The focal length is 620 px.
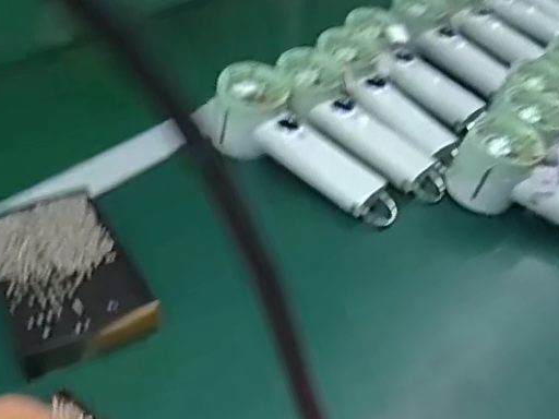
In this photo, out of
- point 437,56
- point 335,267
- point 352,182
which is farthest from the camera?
point 437,56

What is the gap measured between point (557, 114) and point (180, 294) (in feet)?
1.283

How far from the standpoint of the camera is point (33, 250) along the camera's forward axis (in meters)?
0.439

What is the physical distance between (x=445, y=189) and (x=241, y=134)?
0.619ft

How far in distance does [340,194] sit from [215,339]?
0.629 feet

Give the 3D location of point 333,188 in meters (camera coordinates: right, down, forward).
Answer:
(0.045, -0.018, 0.518)

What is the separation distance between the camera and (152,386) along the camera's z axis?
0.563 metres

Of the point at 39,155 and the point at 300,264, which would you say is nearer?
the point at 300,264

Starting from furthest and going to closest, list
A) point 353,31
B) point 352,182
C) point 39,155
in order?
point 39,155 → point 353,31 → point 352,182

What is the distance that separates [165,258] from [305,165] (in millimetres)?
171

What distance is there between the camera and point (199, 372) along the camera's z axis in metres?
0.579

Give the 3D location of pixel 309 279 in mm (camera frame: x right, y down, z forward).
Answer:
(28, 66, 585)

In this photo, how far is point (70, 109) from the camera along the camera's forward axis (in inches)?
33.54

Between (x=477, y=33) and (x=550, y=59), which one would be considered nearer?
(x=550, y=59)

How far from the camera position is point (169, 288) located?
1.948 ft

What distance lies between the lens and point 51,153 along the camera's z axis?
842 millimetres

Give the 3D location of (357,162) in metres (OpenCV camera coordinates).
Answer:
(0.068, -0.041, 0.537)

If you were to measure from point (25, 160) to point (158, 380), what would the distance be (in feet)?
1.326

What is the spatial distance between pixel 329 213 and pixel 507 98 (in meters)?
0.191

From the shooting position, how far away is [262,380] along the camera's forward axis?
587 millimetres

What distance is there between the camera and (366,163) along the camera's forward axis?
543mm

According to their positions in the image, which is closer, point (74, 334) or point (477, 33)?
point (74, 334)

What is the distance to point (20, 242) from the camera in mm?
444
